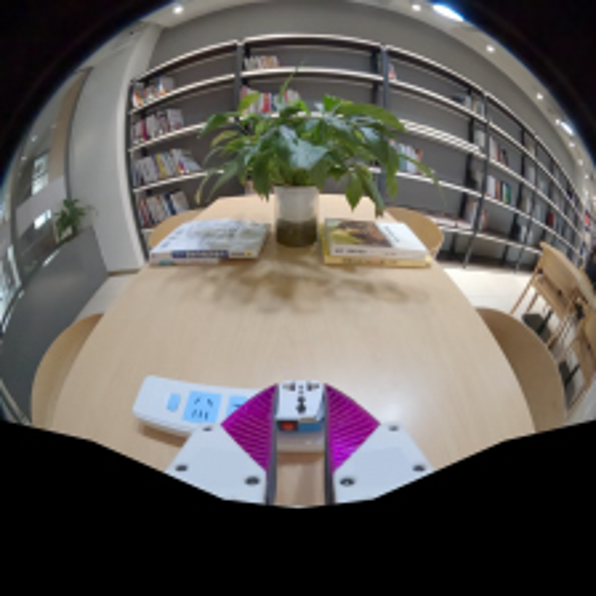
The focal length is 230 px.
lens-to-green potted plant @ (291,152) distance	11 in
